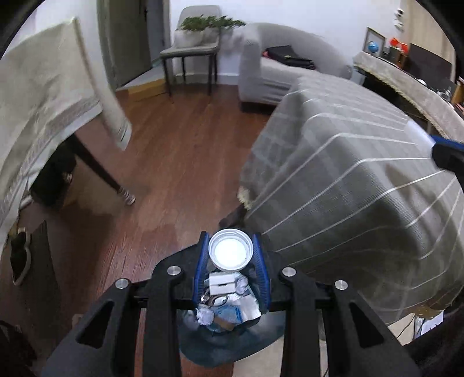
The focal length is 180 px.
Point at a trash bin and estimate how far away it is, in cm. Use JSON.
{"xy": [226, 342], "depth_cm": 37.9}
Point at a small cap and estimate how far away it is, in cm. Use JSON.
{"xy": [230, 252], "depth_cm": 11.0}
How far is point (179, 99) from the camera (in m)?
1.244
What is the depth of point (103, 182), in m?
0.732
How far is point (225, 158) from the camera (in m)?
0.852
